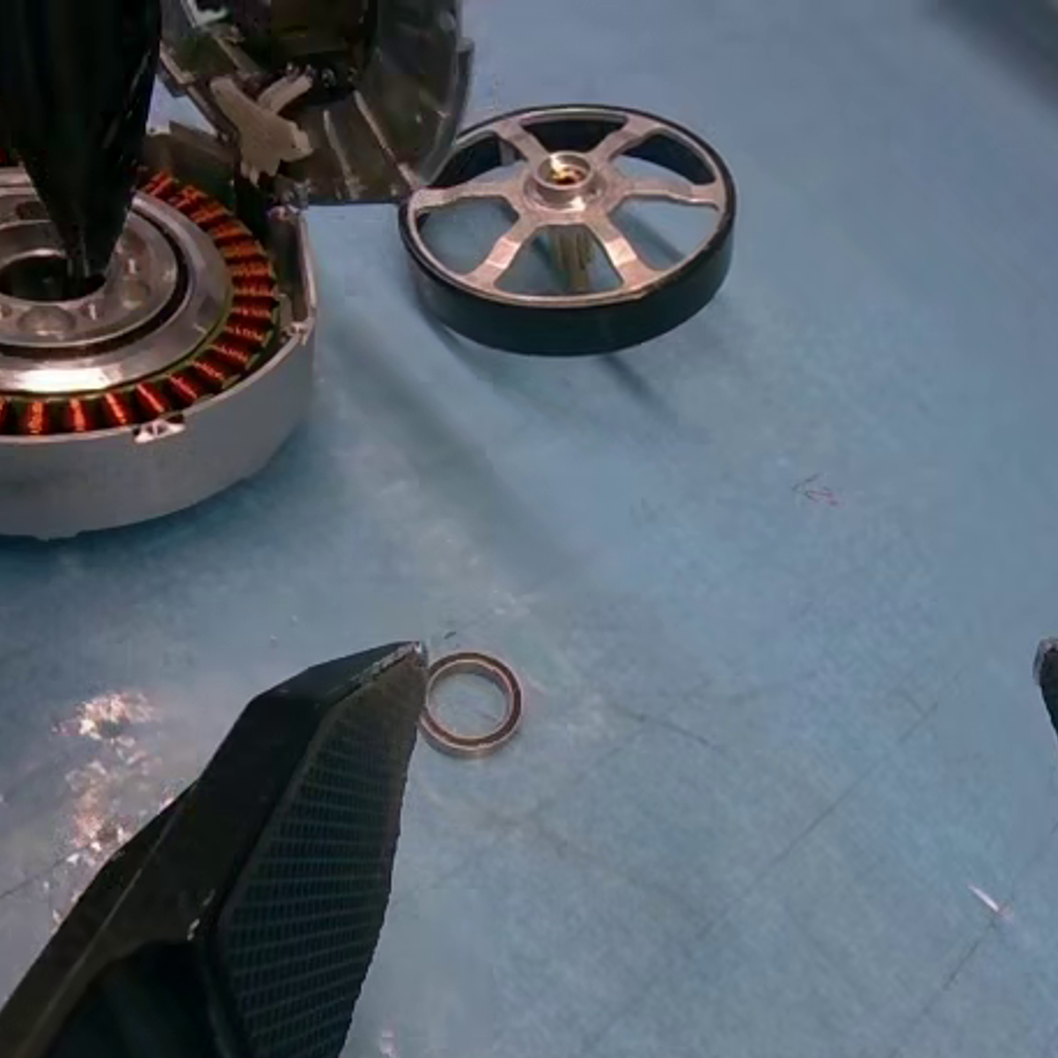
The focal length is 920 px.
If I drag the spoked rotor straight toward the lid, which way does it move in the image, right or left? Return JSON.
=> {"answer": "left"}
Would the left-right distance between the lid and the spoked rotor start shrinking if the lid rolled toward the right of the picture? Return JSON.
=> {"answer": "yes"}
